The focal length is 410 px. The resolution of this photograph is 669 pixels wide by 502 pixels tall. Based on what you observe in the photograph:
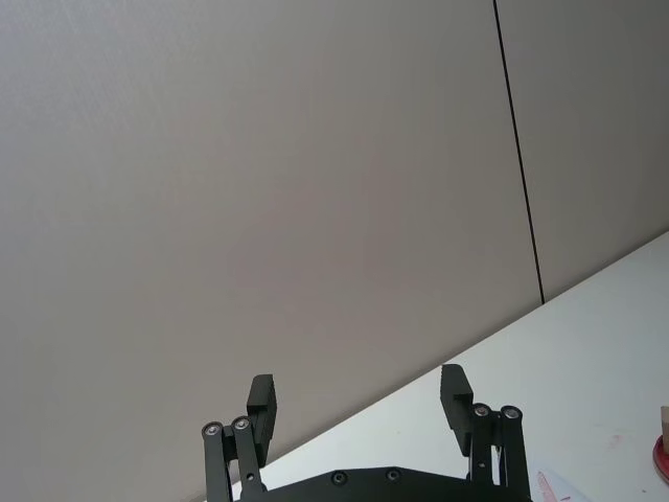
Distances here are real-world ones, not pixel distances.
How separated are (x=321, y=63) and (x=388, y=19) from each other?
0.088 metres

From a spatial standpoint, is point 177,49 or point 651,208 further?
point 651,208

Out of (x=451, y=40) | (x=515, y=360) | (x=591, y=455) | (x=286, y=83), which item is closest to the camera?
(x=591, y=455)

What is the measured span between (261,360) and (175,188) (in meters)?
0.182

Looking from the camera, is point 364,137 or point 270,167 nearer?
point 270,167

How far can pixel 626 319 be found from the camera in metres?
0.415

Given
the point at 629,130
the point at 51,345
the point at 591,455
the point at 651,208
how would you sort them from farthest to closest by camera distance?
the point at 651,208, the point at 629,130, the point at 51,345, the point at 591,455

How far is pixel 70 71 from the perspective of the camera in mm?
300

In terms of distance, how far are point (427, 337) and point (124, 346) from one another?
1.069ft

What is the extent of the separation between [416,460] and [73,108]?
1.245 ft

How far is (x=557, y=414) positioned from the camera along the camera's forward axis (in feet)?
1.091

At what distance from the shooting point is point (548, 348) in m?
0.403

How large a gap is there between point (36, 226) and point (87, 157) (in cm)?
6.4

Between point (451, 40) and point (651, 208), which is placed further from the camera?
point (651, 208)

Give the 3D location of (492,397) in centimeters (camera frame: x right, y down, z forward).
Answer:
(14.2, 12.9, 36.4)

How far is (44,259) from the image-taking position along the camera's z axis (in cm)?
31.3

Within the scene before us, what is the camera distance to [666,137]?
0.657 m

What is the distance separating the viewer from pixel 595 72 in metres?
0.552

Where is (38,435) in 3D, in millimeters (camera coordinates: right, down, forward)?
(-241, 149, 332)

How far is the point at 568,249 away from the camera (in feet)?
1.934

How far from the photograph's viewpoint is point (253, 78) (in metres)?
0.357

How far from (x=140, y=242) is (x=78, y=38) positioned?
15.6 cm

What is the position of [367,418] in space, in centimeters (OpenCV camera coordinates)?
(3.1, 15.3, 37.9)
